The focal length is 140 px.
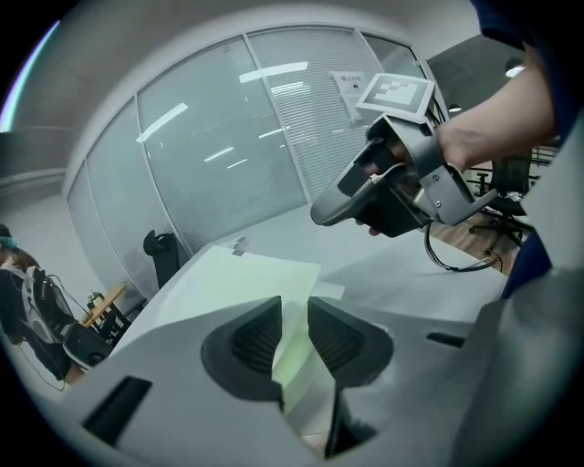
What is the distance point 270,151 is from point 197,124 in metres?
0.594

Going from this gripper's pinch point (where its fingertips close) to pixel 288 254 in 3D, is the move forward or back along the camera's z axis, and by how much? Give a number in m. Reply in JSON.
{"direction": "forward", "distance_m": 0.316}

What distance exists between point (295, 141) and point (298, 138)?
0.125 ft

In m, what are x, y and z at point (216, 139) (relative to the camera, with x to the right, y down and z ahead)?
(-0.538, -0.643, 0.782)

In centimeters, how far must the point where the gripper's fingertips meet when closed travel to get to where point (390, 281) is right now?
19.1

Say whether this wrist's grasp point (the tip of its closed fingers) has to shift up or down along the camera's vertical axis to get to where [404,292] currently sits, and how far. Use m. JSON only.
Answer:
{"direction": "down", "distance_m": 0.045}

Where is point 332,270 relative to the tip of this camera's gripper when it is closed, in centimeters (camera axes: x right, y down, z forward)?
(7.7, 3.4, 18.1)

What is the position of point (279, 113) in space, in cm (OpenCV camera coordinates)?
(-9.9, -81.9, 78.4)

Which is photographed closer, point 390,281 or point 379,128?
point 379,128

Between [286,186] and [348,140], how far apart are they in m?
0.591

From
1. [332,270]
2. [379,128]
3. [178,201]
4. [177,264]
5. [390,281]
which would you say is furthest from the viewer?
[178,201]

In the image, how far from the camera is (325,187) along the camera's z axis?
98.7cm

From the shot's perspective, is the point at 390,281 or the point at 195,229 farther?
the point at 195,229

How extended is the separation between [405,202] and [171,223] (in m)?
1.356

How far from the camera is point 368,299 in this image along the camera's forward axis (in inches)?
7.63

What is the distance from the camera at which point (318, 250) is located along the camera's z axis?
1.273ft

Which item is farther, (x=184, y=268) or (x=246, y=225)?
(x=246, y=225)

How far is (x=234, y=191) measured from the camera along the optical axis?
3.007 feet

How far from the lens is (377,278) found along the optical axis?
8.81 inches

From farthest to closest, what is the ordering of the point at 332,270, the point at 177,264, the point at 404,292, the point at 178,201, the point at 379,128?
1. the point at 178,201
2. the point at 177,264
3. the point at 332,270
4. the point at 404,292
5. the point at 379,128

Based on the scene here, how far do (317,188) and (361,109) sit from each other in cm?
77.2

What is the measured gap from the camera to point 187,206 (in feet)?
2.938

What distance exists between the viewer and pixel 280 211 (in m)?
1.006

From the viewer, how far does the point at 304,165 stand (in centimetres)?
92.3

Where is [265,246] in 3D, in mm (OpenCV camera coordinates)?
(-116, 63, 543)

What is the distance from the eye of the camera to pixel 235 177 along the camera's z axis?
0.889 m

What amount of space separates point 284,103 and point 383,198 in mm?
1090
